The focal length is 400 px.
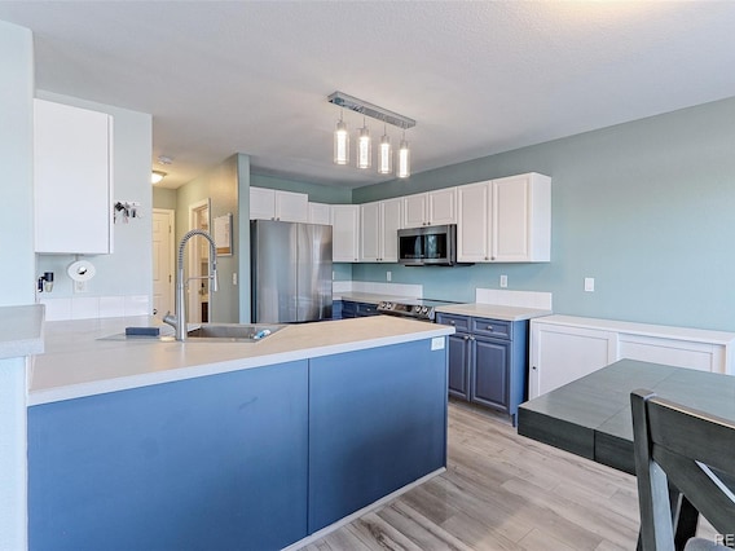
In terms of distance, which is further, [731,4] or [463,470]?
[463,470]

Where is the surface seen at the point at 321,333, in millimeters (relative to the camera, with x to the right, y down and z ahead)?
(-236, 302, 2093)

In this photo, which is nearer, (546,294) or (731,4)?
(731,4)

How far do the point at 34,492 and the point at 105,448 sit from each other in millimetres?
191

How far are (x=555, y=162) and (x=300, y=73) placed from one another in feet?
7.71

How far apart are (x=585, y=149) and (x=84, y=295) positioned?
13.1ft

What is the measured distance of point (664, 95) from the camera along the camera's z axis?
8.11ft

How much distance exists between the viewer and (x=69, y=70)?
2.35 metres

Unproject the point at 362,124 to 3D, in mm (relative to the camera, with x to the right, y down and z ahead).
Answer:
(-29, -1188, 3128)

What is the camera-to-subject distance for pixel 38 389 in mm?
1188

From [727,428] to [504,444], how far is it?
2.50 m

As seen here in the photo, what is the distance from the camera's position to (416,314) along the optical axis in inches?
154

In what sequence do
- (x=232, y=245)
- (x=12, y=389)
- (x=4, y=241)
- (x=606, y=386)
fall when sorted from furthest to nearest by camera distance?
(x=232, y=245)
(x=4, y=241)
(x=606, y=386)
(x=12, y=389)

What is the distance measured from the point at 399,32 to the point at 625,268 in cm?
245

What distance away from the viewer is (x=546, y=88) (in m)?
2.42

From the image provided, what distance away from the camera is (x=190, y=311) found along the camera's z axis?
606 centimetres

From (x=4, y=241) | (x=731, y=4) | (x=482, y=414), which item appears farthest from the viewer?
(x=482, y=414)

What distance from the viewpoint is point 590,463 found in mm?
2495

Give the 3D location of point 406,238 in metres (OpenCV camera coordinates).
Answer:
(0.45, -0.41, 4.38)

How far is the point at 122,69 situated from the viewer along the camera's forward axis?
231cm

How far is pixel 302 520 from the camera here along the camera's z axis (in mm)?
1769

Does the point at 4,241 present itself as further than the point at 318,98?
No

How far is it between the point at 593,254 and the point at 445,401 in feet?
6.22
